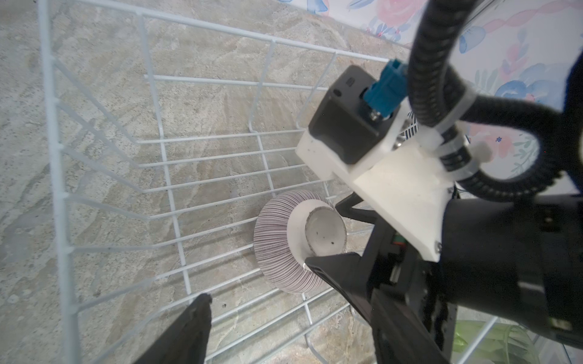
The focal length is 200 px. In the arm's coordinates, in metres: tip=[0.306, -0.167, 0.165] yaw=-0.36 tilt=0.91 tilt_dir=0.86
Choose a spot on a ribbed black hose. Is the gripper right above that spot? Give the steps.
Ribbed black hose: pixel (444, 29)
Going straight down, the gripper lands at: (227, 286)
Offset right in the image ≈ 0.009 m
Offset up in the image ≈ 0.067 m
Image right, in the arm's axes = (cos(yaw), sin(yaw)) = (cos(-0.36), sin(-0.36)) = (0.936, -0.352)
Image up, in the arm's axes = (-sin(yaw), cos(yaw)) = (0.352, 0.936)
Move = offset right × image right + offset up × image up = 0.009 × (0.936, -0.352) + 0.067 × (0.352, 0.936) = (0.032, 0.060) m
Target = tip + move = (0.306, -0.167) + (0.032, 0.060) = (0.338, -0.107) m
Distance to move = √(0.032² + 0.060²) = 0.068 m
Lined up (within 0.02 m)? 0.068 ≥ 0.02, so no
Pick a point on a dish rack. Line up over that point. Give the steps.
Dish rack: pixel (110, 137)
Going straight down, the gripper lands at: (227, 286)
Offset right in the image ≈ -0.137 m
Offset up in the image ≈ 0.140 m
Image right, in the arm's axes = (cos(yaw), sin(yaw)) = (cos(-0.36), sin(-0.36)) = (0.936, -0.352)
Image up, in the arm's axes = (-sin(yaw), cos(yaw)) = (0.352, 0.936)
Move = offset right × image right + offset up × image up = -0.137 × (0.936, -0.352) + 0.140 × (0.352, 0.936) = (-0.079, 0.179) m
Target = tip + move = (0.306, -0.167) + (-0.079, 0.179) = (0.227, 0.012) m
Distance to move = √((-0.079)² + 0.179²) = 0.196 m
Lined up before the move (within 0.02 m)? 0.196 ≥ 0.02, so no
